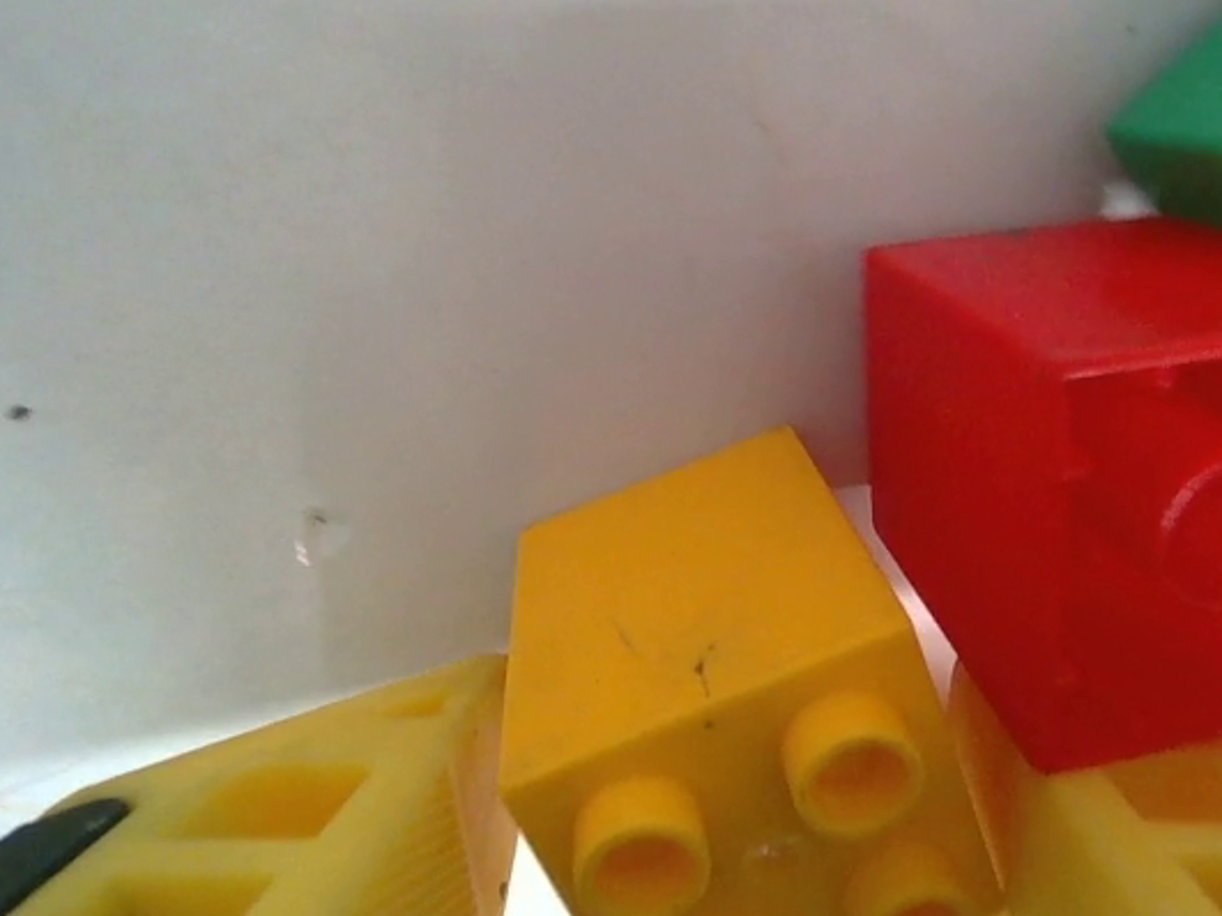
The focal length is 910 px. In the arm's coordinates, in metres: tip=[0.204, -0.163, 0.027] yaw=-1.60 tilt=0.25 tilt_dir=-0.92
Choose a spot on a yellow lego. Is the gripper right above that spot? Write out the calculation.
Yellow lego: pixel (728, 746)
Where the gripper would land: (736, 701)
Gap right in the image ≈ -0.005 m
Gap up in the image ≈ 0.015 m (measured in the arm's xy plane; from this camera angle, the point appears below the landing spot)
Image right, in the arm's axes = (cos(yaw), sin(yaw)) = (cos(-1.60), sin(-1.60)) = (-0.029, -1.000)
Image up, in the arm's axes = (-sin(yaw), cos(yaw)) = (1.000, -0.029)
Move = gap right × image right + gap up × image up = -0.005 × (-0.029, -1.000) + 0.015 × (1.000, -0.029) = (0.015, 0.005) m
Target = tip + move = (0.204, -0.163) + (0.015, 0.005) = (0.219, -0.158) m
Length of the move = √(0.015² + 0.005²) = 0.016 m
Lined up (within 0.02 m)? 0.016 < 0.02, so yes
